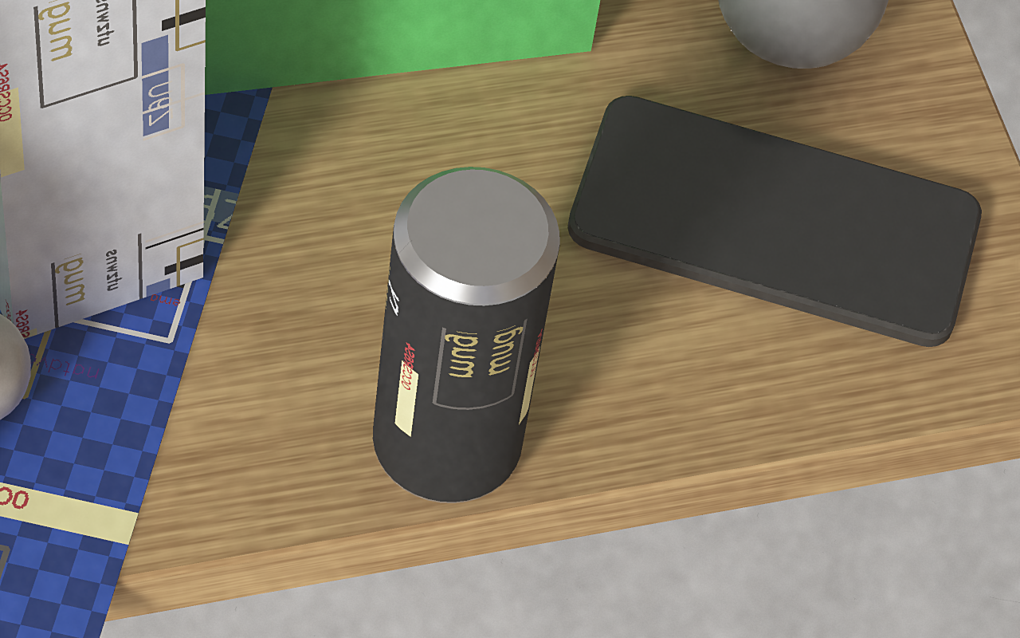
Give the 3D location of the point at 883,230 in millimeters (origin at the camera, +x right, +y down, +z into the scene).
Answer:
(140, -33, 1104)

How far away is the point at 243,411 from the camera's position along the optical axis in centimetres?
104.5

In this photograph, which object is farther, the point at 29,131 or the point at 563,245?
the point at 563,245

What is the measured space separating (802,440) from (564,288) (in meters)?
0.105

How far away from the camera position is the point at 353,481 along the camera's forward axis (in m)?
1.034

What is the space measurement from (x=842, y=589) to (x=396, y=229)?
114.5 cm

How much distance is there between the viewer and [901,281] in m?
1.092

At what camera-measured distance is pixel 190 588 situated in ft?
3.348

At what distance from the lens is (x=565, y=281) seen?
108.8 cm

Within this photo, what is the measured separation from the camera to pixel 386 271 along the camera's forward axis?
1.083 metres

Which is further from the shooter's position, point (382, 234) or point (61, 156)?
point (382, 234)

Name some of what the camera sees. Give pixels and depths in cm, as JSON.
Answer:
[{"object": "can", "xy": [462, 332], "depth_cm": 93.7}]

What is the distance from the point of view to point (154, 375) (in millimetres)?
1049

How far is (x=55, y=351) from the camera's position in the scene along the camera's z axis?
105.1 cm

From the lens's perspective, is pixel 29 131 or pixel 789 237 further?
pixel 789 237

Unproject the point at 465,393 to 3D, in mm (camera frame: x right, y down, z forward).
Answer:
(-14, 24, 967)

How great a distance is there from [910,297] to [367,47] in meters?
0.224

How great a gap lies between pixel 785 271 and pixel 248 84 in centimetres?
21.5
